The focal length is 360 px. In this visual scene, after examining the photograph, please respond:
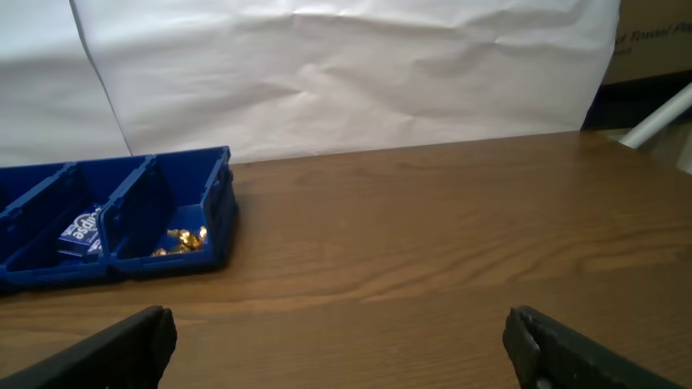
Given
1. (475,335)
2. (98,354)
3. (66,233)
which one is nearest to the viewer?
(98,354)

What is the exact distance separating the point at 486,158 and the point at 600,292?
298 millimetres

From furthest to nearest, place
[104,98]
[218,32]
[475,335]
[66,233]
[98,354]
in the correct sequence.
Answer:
1. [104,98]
2. [218,32]
3. [66,233]
4. [475,335]
5. [98,354]

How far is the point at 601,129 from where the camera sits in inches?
27.85

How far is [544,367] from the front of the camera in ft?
0.246

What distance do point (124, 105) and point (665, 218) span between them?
729 millimetres

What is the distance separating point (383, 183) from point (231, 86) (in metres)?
0.266

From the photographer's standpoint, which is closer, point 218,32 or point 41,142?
point 218,32

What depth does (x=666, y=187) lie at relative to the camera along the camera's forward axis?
46.8 cm

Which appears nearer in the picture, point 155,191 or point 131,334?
point 131,334

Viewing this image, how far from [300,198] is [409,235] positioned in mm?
168

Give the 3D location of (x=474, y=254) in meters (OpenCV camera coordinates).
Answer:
(0.137, 0.060, 0.374)

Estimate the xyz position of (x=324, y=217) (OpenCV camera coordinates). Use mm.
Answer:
(-24, 25, 453)

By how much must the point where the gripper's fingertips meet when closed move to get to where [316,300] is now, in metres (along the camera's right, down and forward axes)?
(-0.026, 0.066, 0.231)

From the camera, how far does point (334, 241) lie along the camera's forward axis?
409 mm

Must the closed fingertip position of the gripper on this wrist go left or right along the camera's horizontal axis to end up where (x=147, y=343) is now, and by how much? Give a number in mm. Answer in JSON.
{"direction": "left", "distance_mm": 44}

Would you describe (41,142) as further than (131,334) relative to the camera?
Yes

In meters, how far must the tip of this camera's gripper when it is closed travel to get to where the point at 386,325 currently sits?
0.219

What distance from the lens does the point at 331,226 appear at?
43.5 centimetres

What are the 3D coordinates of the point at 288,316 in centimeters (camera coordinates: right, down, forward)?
(-5.0, 10.6, 31.7)

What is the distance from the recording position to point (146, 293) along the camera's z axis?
35.0 cm

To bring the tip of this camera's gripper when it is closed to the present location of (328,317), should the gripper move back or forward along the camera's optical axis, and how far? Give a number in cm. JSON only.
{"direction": "forward", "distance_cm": 21.4}

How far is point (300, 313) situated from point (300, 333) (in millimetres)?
21

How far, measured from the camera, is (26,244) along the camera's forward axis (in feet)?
1.159

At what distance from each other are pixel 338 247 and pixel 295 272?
5.8 centimetres

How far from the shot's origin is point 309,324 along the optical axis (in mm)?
307

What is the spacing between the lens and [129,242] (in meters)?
0.358
